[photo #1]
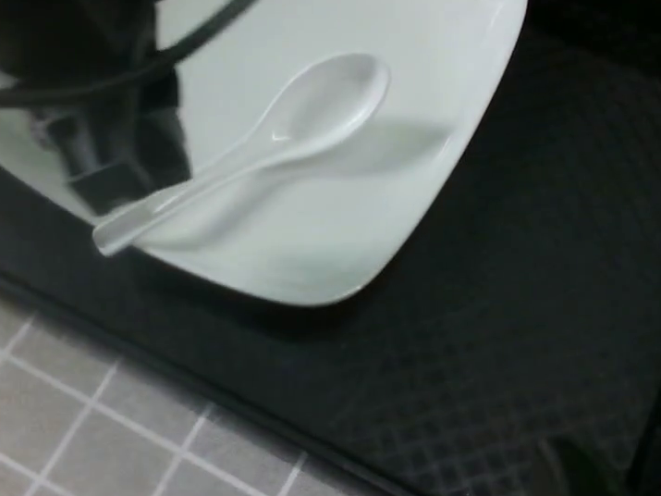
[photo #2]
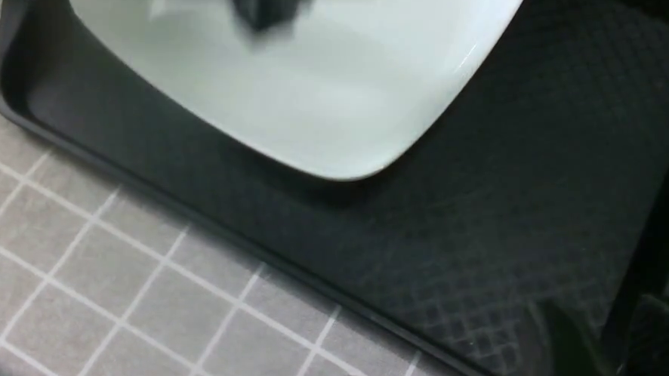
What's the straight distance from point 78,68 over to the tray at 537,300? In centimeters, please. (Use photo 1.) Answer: Approximately 23.2 cm
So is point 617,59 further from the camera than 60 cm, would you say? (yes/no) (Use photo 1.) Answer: No
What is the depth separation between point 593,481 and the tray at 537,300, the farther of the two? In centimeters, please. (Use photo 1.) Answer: Approximately 29.9 cm
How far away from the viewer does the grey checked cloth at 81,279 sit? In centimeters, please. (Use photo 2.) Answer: Approximately 37.5 cm
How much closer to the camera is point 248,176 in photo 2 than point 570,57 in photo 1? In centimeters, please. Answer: 6.4 cm
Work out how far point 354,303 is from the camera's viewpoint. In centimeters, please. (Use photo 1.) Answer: Approximately 39.3 cm
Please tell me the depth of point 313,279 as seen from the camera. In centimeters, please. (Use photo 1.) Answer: Approximately 37.1 cm
